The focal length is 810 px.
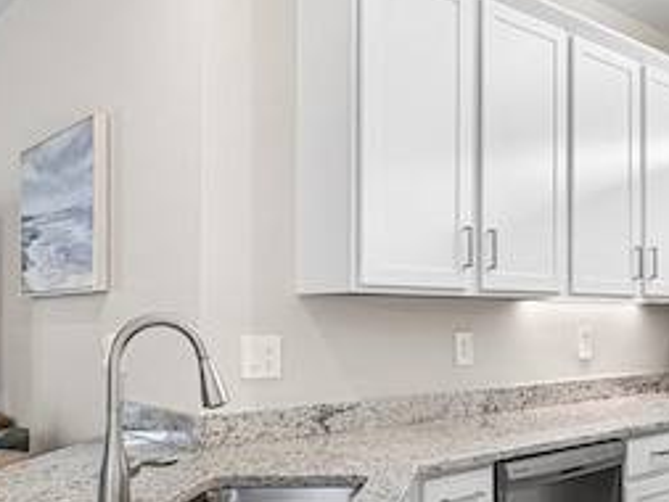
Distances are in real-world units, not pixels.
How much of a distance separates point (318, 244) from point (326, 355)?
0.39m

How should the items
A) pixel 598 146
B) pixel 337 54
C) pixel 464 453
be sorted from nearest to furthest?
pixel 464 453 < pixel 337 54 < pixel 598 146

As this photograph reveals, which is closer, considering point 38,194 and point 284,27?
point 284,27

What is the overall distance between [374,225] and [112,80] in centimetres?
124

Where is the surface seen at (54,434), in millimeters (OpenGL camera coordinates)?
(-1159, -804, -3732)

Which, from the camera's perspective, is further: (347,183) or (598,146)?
(598,146)

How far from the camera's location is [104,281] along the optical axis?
3174 millimetres

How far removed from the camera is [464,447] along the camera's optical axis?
2.35 m

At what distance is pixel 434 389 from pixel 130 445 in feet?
3.54

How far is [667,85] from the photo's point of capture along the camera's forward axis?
354 centimetres

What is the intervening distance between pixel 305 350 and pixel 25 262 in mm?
1642

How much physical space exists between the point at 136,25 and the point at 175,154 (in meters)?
0.57

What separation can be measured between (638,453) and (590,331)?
1.05 meters

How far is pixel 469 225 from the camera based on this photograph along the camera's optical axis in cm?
278

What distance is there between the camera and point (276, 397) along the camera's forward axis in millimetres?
2679

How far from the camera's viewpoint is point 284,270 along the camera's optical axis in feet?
9.12

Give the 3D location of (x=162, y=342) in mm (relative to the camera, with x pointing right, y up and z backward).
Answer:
(-540, -313, -2838)

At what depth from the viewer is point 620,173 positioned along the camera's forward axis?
3.31 metres

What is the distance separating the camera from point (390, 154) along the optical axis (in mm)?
2615

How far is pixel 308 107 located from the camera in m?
2.79

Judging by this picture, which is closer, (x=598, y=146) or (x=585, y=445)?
(x=585, y=445)

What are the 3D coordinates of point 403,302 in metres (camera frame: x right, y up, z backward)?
(0.26, -0.19, -3.03)

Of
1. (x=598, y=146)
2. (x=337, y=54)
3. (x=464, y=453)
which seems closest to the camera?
(x=464, y=453)
